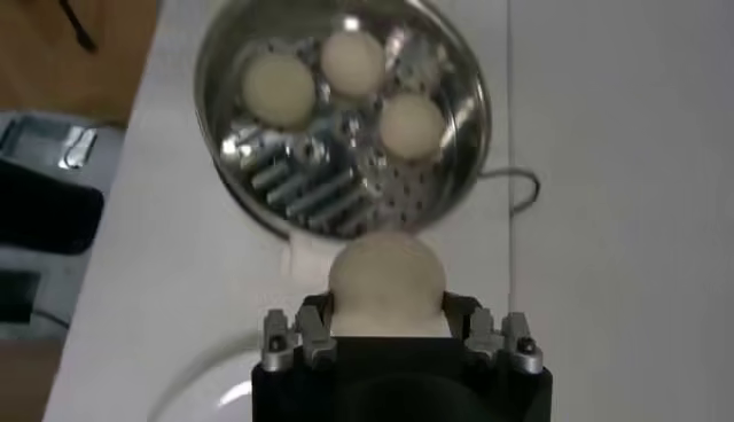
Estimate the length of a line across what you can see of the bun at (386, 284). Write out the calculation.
Physical size ≈ 7.0 cm
Endpoints: (329, 284), (445, 284)
Size in the image = 445 − 329 = 116 px
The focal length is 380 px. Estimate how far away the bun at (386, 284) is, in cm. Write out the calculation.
Distance from the camera = focal length × physical size / size in the image = 380 × 7.0 / 116 = 22.9 cm
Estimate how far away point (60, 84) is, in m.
1.22
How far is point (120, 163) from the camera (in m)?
0.51
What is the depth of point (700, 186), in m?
0.73
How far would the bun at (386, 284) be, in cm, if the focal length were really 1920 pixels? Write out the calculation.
Distance from the camera = focal length × physical size / size in the image = 1920 × 7.0 / 116 = 115.9 cm
